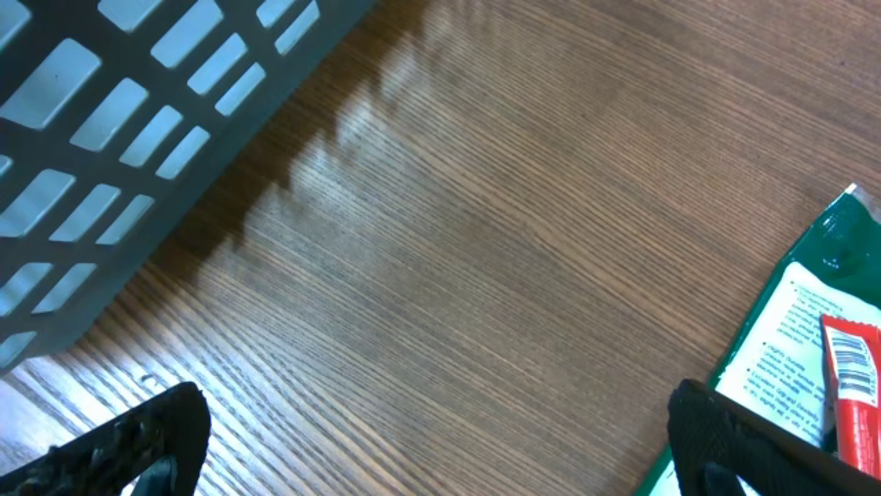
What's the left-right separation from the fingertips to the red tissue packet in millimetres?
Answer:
right 186
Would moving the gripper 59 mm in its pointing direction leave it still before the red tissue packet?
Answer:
Yes
